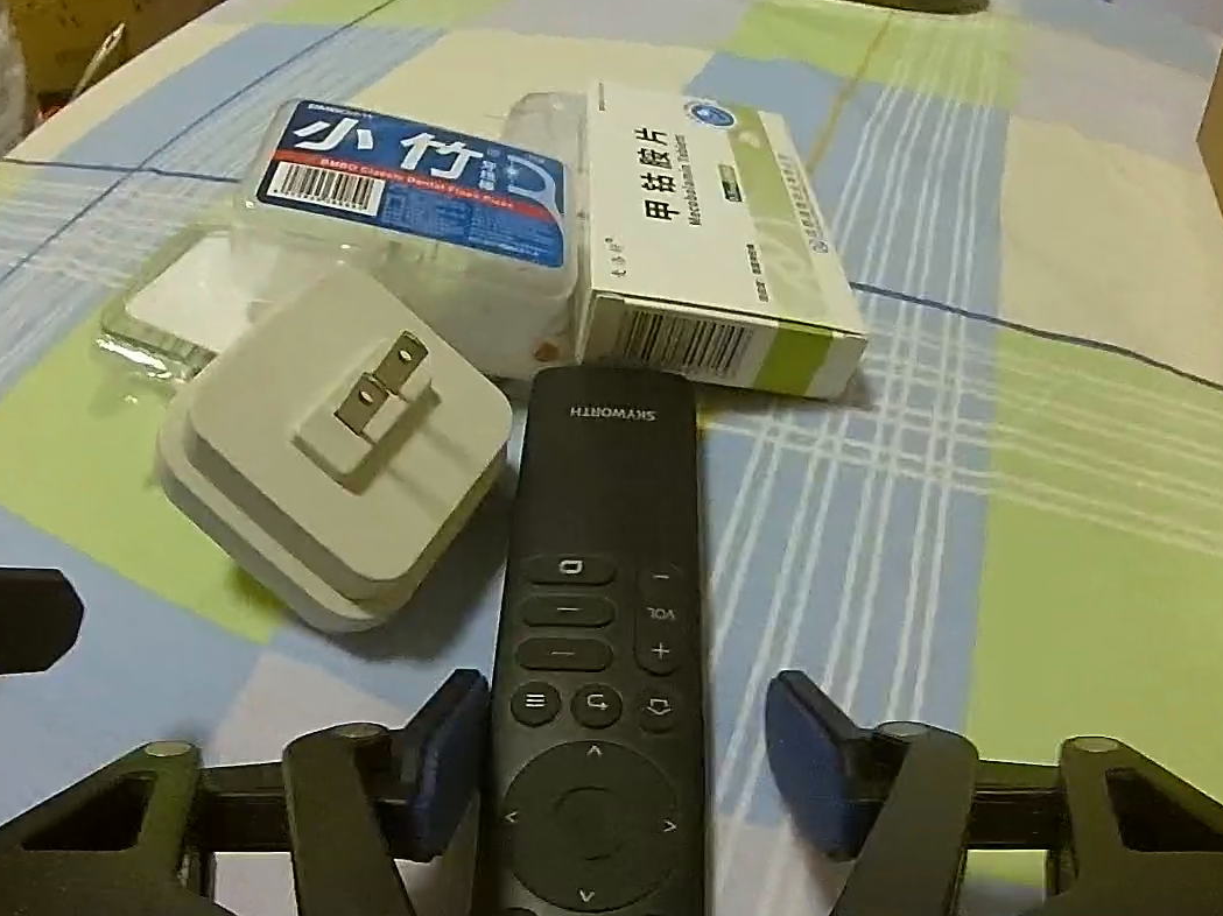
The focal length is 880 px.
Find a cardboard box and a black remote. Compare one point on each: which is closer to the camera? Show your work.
Cardboard box: pixel (716, 277), depth ≈ 20.9 cm
Black remote: pixel (594, 804), depth ≈ 12.9 cm
Compare the depths: 12.9 < 20.9
Answer: black remote
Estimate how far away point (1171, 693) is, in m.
0.16
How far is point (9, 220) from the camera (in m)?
0.32
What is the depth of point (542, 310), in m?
0.21
